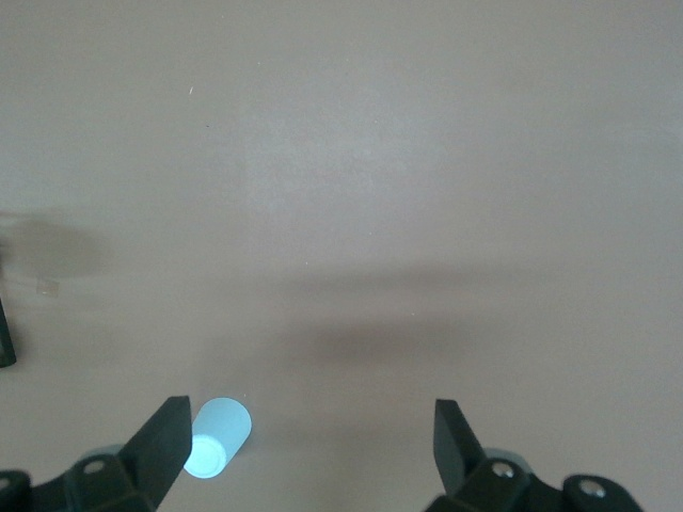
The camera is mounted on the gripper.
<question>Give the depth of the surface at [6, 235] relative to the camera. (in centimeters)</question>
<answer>54.6</answer>
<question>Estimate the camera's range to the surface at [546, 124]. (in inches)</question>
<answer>20.1</answer>
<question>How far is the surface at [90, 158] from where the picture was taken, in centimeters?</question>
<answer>53.1</answer>
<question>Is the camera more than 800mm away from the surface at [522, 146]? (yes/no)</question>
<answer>no</answer>
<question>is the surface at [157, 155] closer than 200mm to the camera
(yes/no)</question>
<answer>no</answer>
